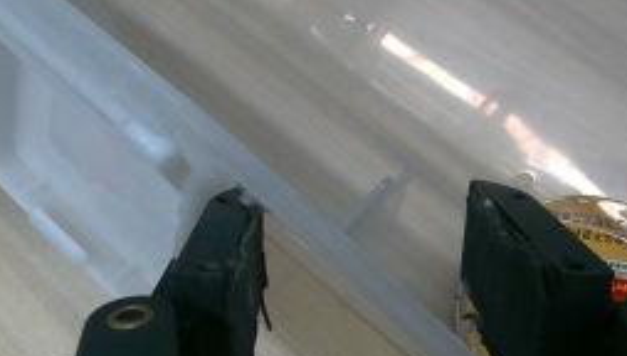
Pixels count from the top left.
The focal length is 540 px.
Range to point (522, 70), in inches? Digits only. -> 7.8
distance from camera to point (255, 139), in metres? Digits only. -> 0.196
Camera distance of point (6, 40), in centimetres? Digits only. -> 8.1
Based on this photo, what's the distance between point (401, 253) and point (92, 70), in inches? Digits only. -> 5.0
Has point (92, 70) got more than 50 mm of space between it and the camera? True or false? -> true
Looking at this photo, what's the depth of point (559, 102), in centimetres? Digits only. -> 19.2
